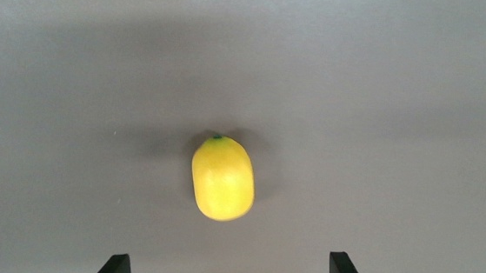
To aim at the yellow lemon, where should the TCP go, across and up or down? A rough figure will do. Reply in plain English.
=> Aligning the claw with the yellow lemon in the gripper's frame takes 16 mm to the left and 13 mm up.
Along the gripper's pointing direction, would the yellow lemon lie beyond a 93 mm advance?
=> Yes.
